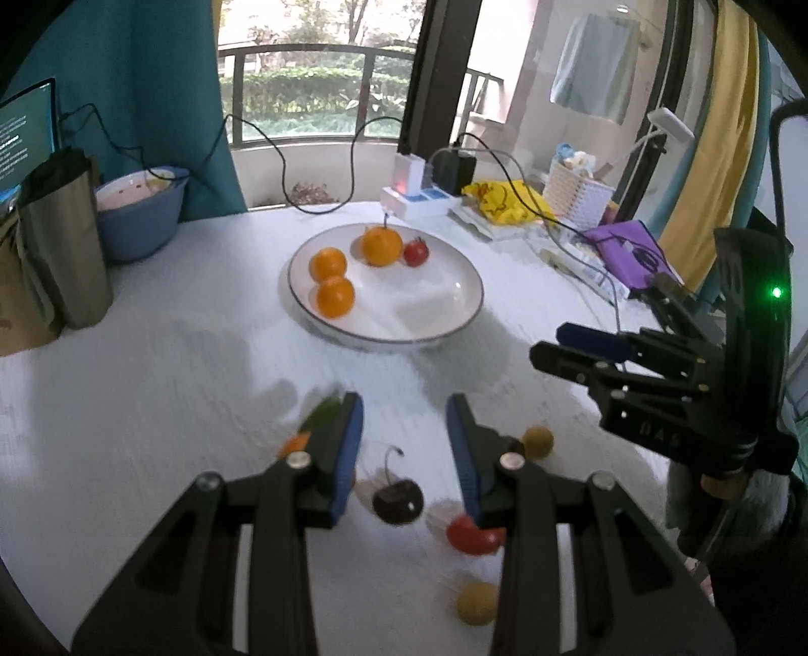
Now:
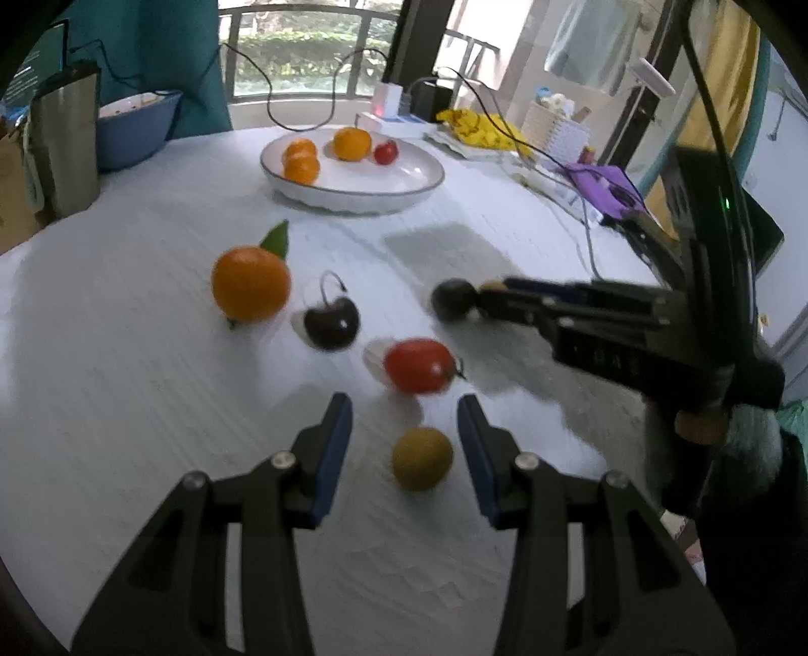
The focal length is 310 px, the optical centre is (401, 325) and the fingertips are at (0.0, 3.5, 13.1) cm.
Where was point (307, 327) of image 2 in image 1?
[374, 506]
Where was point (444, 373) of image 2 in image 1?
[497, 540]
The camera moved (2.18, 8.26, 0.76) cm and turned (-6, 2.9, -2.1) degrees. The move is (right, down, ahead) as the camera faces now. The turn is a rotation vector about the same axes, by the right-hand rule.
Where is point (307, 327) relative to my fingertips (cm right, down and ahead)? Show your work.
Same point in image 1: (374, 506)
Lens distortion: too large to triangulate
Depth ≈ 14.4 cm
Right of the camera = (x - centre x) · depth / focal length = (307 - 401) · 14.4 / 310 = -4.4 cm
Down from the camera = (y - centre y) · depth / focal length = (327 - 325) · 14.4 / 310 = 0.1 cm
From the fingertips = (right, down, depth) - fingertips = (-4.4, 0.1, 14.4) - (0.0, 3.5, 13.1) = (-4.4, -3.4, 1.3) cm
Between the fingers? no
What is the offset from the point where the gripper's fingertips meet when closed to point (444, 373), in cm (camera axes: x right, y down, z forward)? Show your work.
Same point in image 1: (497, 540)
Lens distortion: too large to triangulate
Depth ≈ 13.8 cm
Right of the camera = (x - centre x) · depth / focal length = (444 - 401) · 13.8 / 310 = 1.9 cm
Down from the camera = (y - centre y) · depth / focal length = (373 - 325) · 13.8 / 310 = 2.1 cm
From the fingertips = (right, down, depth) - fingertips = (1.9, 2.1, 13.8) - (0.0, 3.5, 13.1) = (1.9, -1.4, 0.7) cm
Between the fingers? maybe
